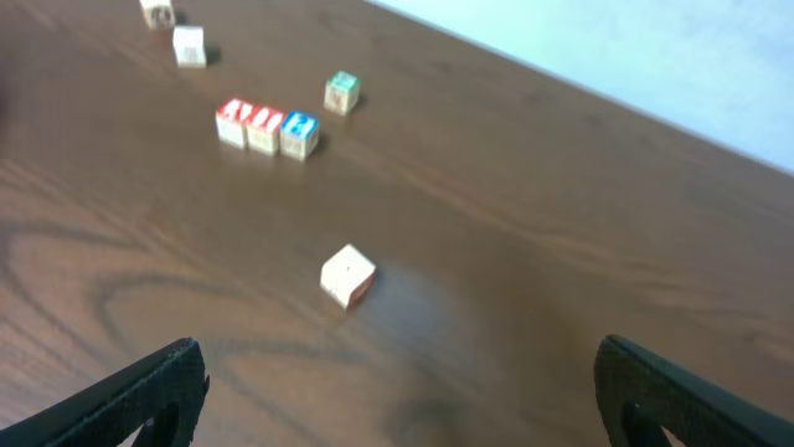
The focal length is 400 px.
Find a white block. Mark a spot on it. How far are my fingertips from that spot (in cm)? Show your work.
Where the fingertips would meet: pixel (392, 369), depth: about 9.5 cm
White block: pixel (189, 35), depth: about 44.9 cm
Ahead = object depth - fingertip depth = 44.9 - 9.5 = 35.4 cm
Right of the fingertips: about -22.9 cm
Down from the fingertips: about -24.4 cm
Straight-line distance = sqrt(ahead^2 + right^2 + down^2) = sqrt(35.4^2 + (-22.9)^2 + (-24.4)^2) = 48.7 cm
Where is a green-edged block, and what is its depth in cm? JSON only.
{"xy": [345, 82], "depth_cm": 45.3}
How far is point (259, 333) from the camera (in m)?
0.301
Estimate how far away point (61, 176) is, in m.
0.347
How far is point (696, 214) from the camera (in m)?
0.490
